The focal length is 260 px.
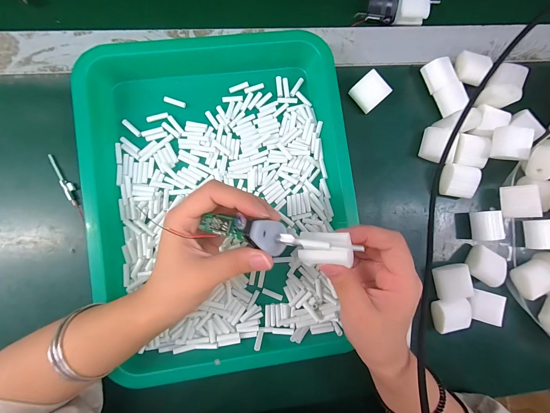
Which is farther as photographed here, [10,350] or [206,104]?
[206,104]

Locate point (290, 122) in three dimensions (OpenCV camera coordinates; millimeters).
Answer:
(17, -93, 295)

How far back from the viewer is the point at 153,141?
28.3 centimetres

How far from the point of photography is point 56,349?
0.653 feet

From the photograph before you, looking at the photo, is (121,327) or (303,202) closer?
(121,327)

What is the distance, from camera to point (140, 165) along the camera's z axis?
28.1 centimetres

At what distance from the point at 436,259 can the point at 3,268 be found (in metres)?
0.47

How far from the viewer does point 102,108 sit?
0.27m

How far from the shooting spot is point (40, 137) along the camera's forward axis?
28.1 centimetres

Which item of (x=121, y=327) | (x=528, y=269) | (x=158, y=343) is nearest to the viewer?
(x=121, y=327)

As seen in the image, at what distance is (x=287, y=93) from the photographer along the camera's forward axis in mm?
299

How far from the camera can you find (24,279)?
27.1 centimetres

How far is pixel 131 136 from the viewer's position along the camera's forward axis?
0.28 metres

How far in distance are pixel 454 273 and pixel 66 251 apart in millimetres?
419

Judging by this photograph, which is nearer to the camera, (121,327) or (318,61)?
(121,327)

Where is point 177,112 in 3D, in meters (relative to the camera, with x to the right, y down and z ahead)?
(-0.106, -0.102, 0.287)

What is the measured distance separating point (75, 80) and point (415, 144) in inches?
14.49

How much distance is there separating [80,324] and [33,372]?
0.04m

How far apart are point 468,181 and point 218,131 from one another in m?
0.29

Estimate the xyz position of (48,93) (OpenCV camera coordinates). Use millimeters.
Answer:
(-242, -121, 283)

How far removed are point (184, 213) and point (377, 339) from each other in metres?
0.16

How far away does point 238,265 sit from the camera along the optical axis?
0.17m

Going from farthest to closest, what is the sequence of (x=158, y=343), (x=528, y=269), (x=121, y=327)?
(x=528, y=269) → (x=158, y=343) → (x=121, y=327)
